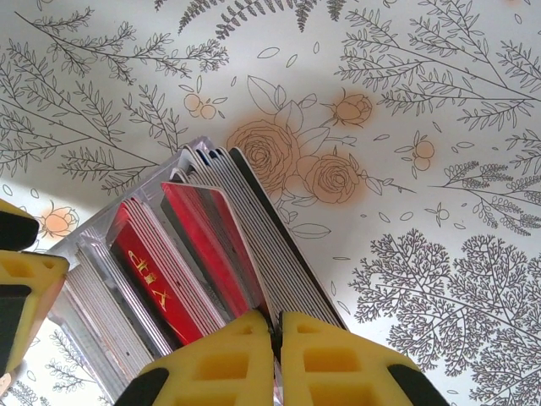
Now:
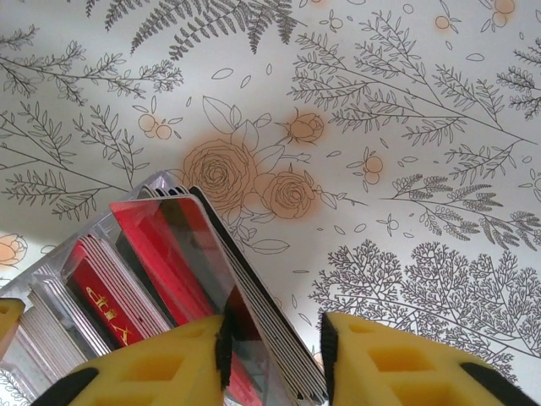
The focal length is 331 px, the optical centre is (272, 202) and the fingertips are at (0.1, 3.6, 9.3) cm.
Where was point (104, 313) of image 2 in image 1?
[144, 277]
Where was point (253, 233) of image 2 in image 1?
[293, 217]
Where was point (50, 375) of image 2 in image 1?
[93, 332]
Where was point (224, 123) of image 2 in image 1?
[268, 104]
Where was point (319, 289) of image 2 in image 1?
[359, 278]
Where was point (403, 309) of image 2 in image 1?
[450, 304]
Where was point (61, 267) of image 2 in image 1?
[106, 232]
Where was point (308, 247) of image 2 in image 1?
[350, 233]
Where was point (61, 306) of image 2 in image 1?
[105, 267]
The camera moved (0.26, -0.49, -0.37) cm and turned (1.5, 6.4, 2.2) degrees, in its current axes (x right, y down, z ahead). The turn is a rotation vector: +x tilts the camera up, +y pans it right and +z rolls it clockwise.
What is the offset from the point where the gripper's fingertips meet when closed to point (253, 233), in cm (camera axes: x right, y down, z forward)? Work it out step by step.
Same point in image 1: (293, 217)
Lens distortion: small
Corrected for the turn = (293, 217) rotated by (-1.5, -6.4, -2.2) degrees = (257, 226)
Shift in y = 226 - 233 = -7 px, too small to triangulate
Depth by eye ≈ 18.4 cm
Right of the camera = (x - centre x) · depth / focal length = (253 - 272) · 18.4 / 331 = -1.1 cm
Down from the camera = (y - centre y) · depth / focal length = (233 - 202) · 18.4 / 331 = 1.7 cm
From the fingertips = (right, down, depth) - fingertips = (-1.1, 1.7, 18.4) - (0.1, 3.6, 9.3) = (-1.2, -1.9, 9.1) cm
Between the fingers? no
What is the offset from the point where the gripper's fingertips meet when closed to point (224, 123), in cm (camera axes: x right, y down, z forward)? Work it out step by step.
Same point in image 1: (268, 104)
Lens distortion: small
Corrected for the turn = (268, 104) rotated by (-1.5, -6.4, -2.2) degrees = (227, 114)
Shift in y = 114 - 123 = -9 px, too small to triangulate
Depth by eye ≈ 18.5 cm
Right of the camera = (x - centre x) · depth / focal length = (224 - 272) · 18.5 / 331 = -2.7 cm
Down from the camera = (y - centre y) · depth / focal length = (123 - 202) · 18.5 / 331 = -4.4 cm
From the fingertips = (right, down, depth) - fingertips = (-2.7, -4.4, 18.5) - (0.1, 3.6, 9.3) = (-2.8, -8.0, 9.2) cm
Between the fingers? no
